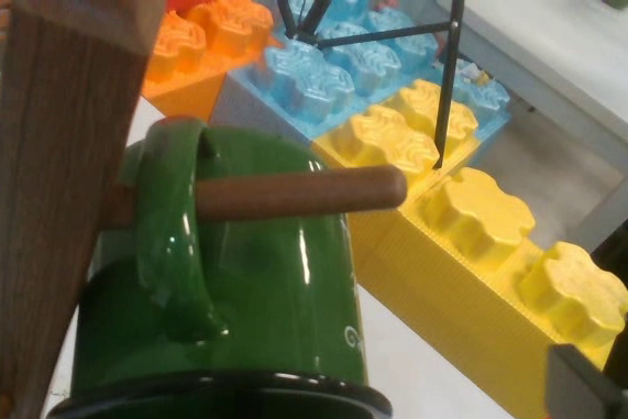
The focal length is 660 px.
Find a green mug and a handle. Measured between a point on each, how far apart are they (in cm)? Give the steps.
Green mug: pixel (219, 323), depth ≈ 15.0 cm
Handle: pixel (169, 269), depth ≈ 13.9 cm
Offset across the image ≈ 1.5 cm
Depth offset = 15.0 − 13.9 = 1.1 cm
Distance = √(offset across the image² + depth offset²) = √(1.5² + 1.1²) = 1.9 cm
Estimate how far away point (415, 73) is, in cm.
109.1
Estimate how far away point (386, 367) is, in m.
0.520
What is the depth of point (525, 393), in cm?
85.1
